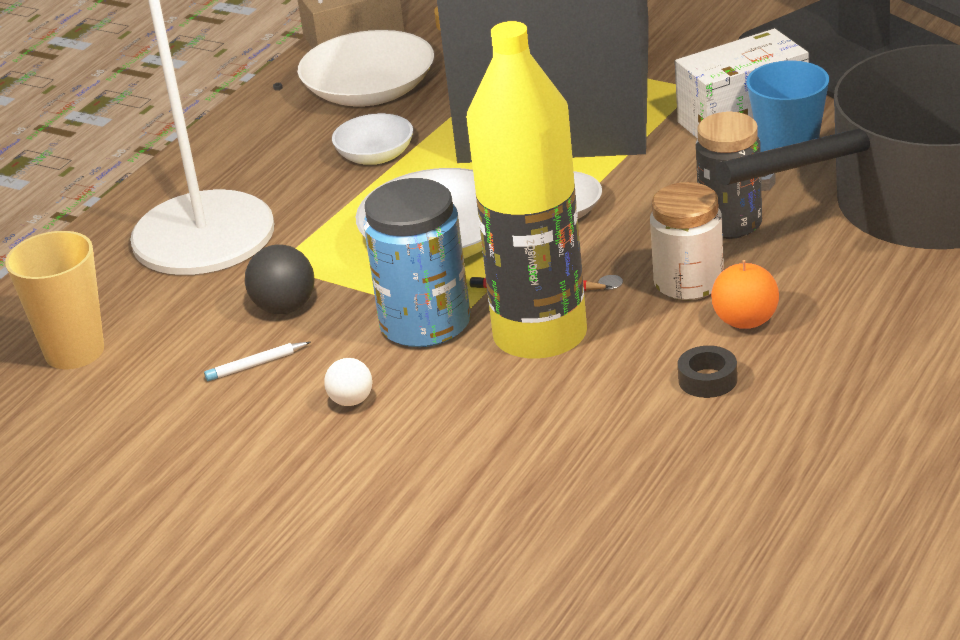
Question: Say the depth of the jar located at [686, 240].
Answer: around 186cm

Question: Give me the depth of the bottle located at [526, 203].
Answer: around 176cm

Question: Need depth of the bowl located at [366, 67] from the camera.
Answer: around 234cm

